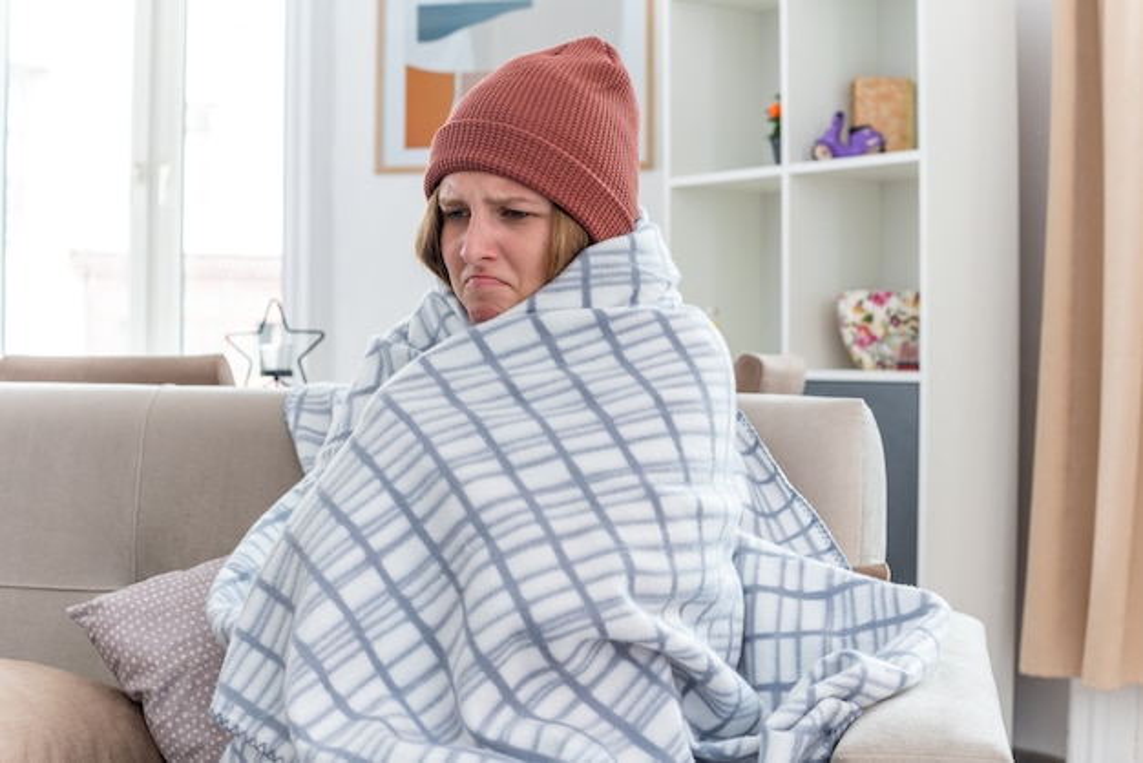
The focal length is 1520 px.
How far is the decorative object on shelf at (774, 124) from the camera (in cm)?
376.6
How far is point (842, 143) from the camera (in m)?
3.57
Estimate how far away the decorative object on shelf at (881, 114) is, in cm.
357.4
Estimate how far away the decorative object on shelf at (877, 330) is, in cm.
348.4
